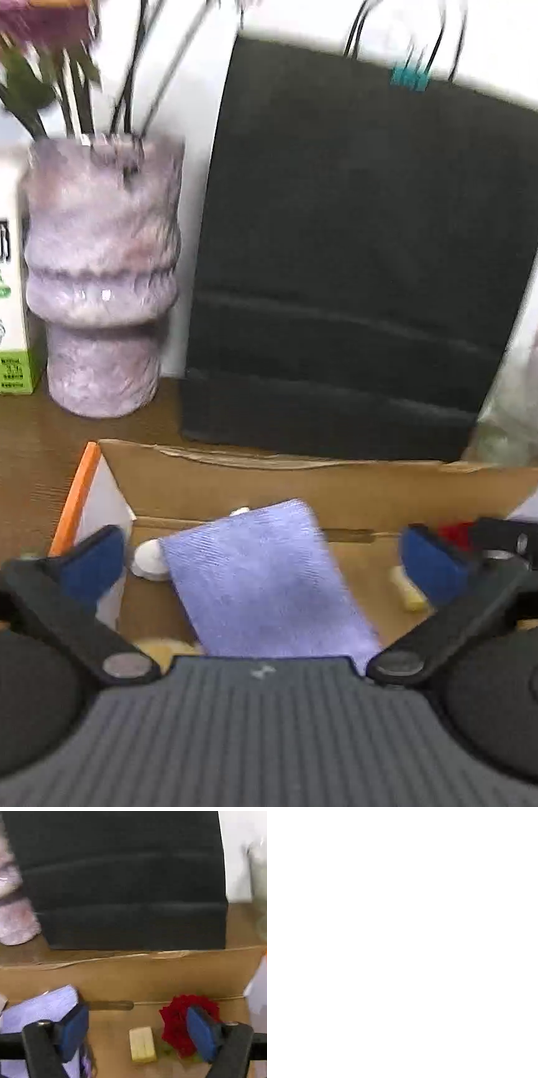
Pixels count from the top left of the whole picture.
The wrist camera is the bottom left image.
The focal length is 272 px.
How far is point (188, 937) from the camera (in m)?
0.324
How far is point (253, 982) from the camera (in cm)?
23.7
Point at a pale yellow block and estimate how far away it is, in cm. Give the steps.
Location: (142, 1044)
Endpoints: (129, 1047), (154, 1043)
Size in the image = √((154 - 129)² + (1047 - 1043)²) = 25 px
Real size ≈ 2.2 cm
Distance from the camera = focal length · real size / size in the image = 272 · 2.2 / 25 = 23.9 cm
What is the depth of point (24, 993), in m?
0.301
